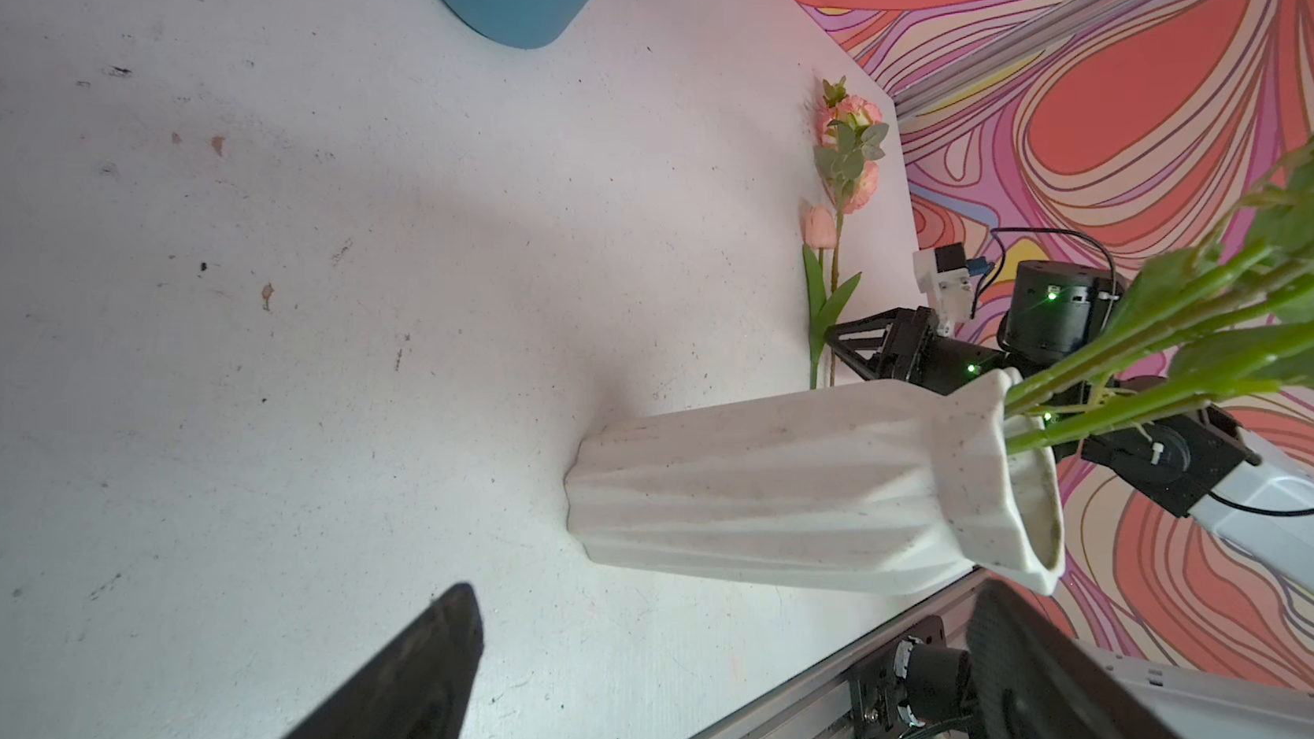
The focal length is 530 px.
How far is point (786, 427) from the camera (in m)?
0.217
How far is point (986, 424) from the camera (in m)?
0.167
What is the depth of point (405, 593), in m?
0.240
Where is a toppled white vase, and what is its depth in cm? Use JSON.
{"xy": [860, 488], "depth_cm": 18.6}
